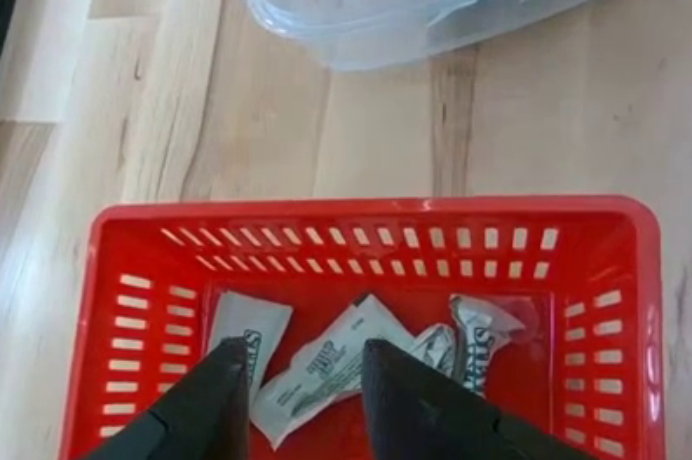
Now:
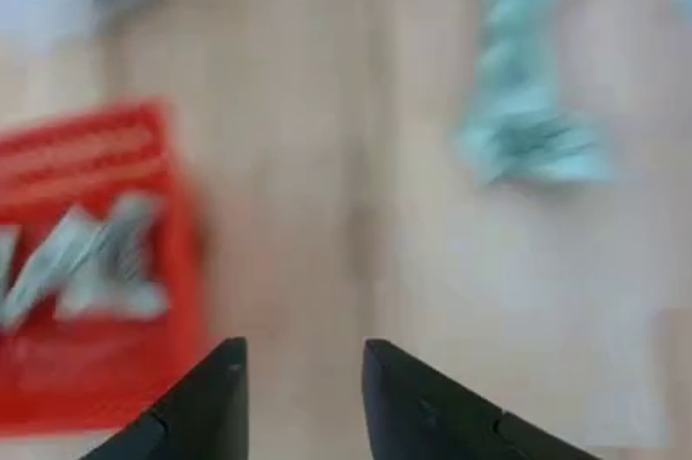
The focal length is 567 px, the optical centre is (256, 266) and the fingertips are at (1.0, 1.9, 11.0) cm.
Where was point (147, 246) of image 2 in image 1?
[491, 373]
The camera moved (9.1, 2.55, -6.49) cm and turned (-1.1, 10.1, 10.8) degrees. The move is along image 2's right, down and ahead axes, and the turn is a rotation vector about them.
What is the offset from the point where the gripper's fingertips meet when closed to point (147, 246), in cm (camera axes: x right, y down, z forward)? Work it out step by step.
Same point in image 1: (491, 373)
Lens distortion: small
Corrected for the turn = (491, 373) rotated by (1.1, -10.1, -10.8) degrees = (394, 322)
Shift in x = 394 - 147 = 247 px
Pixels from centre = 394 - 256 = 138 px
Depth = (focal length · move right - pixels from centre · move ahead) / shift = (567 · 9.1 - 138 · (-6.49)) / 247 = (5159.7 - (-895.62)) / 247 = 6055.32 / 247 = 24.5 cm
Right of the camera = (x - centre x) · depth / focal length = (147 - 256) · 24.5 / 567 = -4.7 cm
Down from the camera = (y - centre y) · depth / focal length = (246 - 266) · 24.5 / 567 = -0.9 cm
From the fingertips = (right, down, depth) - fingertips = (-4.7, -0.9, 24.5) - (1.0, 1.9, 11.0) = (-5.7, -2.8, 13.5) cm
Between the fingers? no
